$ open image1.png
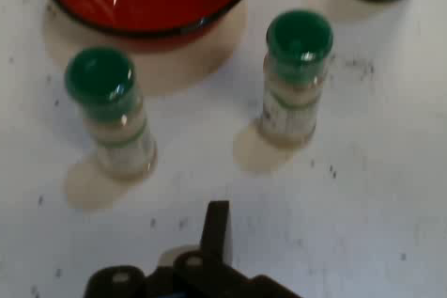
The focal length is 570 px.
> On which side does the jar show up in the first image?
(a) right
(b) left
(b)
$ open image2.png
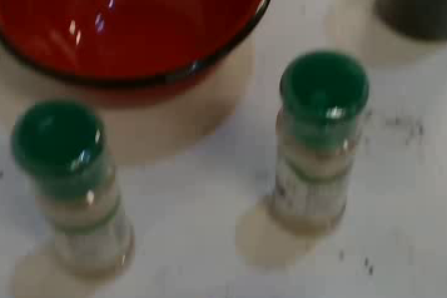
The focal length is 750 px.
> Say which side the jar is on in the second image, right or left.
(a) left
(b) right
(a)
